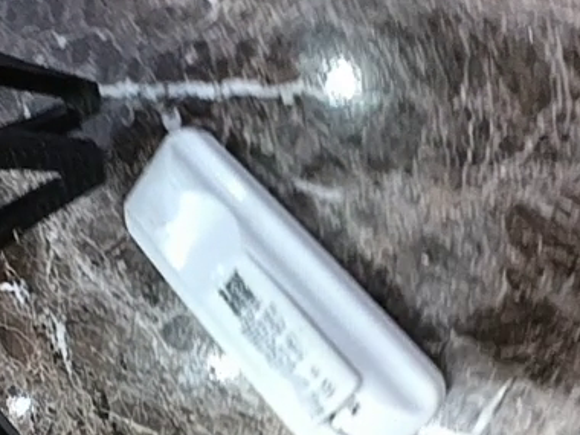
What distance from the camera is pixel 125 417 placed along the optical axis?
21.8cm

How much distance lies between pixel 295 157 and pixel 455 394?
0.310 feet

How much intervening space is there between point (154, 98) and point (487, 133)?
0.132 meters

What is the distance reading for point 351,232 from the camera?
170mm

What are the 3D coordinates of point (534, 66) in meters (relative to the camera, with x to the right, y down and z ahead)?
(0.074, -0.046, 0.142)

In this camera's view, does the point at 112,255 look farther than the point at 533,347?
Yes

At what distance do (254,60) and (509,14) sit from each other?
0.091 meters

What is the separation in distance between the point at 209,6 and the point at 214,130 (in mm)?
52

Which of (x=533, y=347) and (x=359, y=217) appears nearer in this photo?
(x=533, y=347)

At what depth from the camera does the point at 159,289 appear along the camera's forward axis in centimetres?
20.8

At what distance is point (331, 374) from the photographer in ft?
0.476

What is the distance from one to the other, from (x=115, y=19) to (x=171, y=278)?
12.7 centimetres

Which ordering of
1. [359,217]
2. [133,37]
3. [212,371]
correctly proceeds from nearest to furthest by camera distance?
[359,217] < [212,371] < [133,37]

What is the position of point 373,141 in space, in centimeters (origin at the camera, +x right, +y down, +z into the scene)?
(2.7, -2.5, 16.7)

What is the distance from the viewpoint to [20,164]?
0.148 meters

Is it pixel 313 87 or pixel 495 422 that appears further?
pixel 313 87

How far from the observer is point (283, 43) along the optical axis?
18.2 cm

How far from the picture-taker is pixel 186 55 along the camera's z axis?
0.202m

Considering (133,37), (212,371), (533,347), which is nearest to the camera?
(533,347)

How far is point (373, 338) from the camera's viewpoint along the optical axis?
148mm

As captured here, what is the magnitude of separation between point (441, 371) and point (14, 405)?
244 millimetres

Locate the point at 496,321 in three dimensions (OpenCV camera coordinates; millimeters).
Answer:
(63, 30, 147)

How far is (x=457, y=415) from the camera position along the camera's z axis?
0.499 feet
